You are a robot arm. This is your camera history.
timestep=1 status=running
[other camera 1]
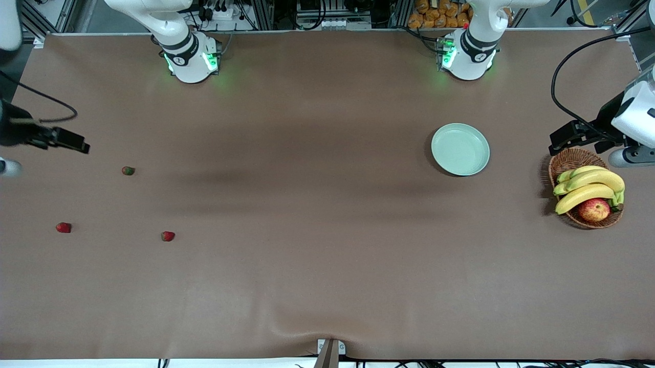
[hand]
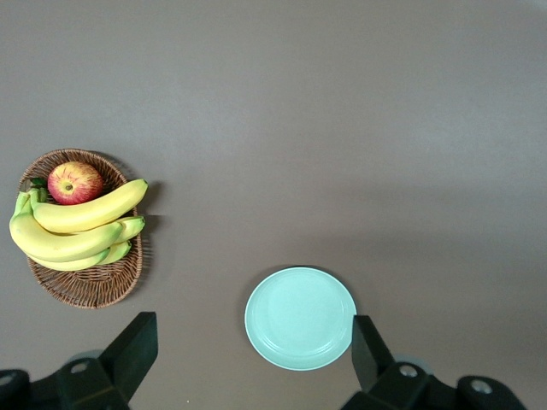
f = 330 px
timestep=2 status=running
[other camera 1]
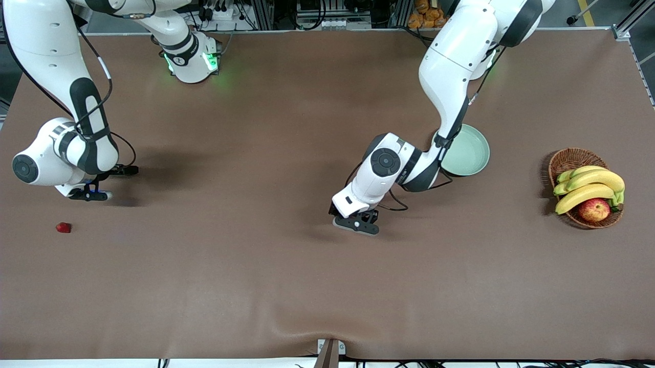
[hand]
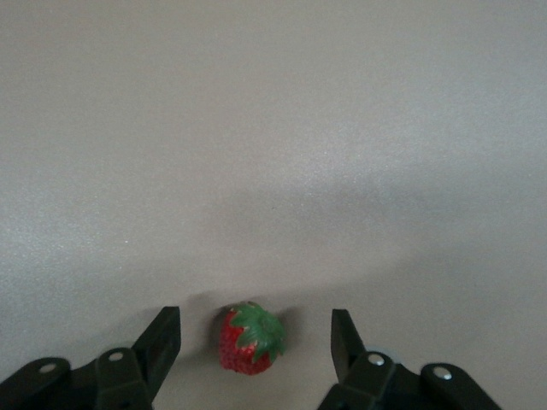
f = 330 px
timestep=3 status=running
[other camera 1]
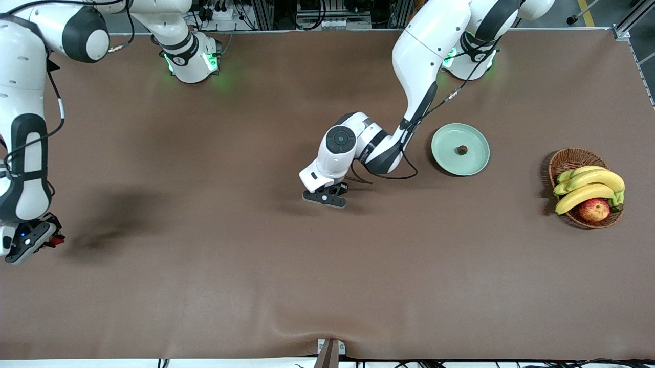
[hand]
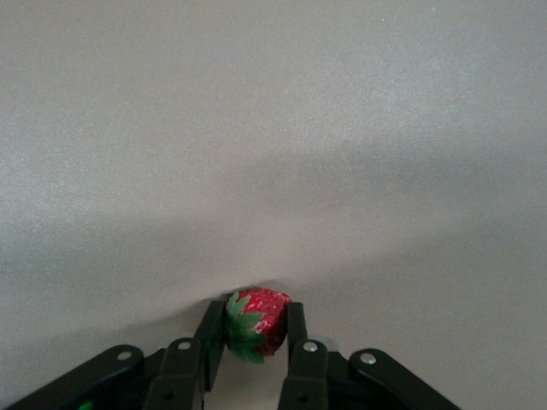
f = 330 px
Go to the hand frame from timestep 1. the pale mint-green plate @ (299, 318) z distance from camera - 60.8cm
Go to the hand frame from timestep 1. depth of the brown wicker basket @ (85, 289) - 59.6cm
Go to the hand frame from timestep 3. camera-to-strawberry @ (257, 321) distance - 14.2cm
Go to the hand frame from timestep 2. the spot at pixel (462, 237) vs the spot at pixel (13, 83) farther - the spot at pixel (462, 237)
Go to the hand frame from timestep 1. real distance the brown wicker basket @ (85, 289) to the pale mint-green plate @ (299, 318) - 39.2cm
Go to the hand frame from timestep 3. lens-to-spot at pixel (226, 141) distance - 15.5cm
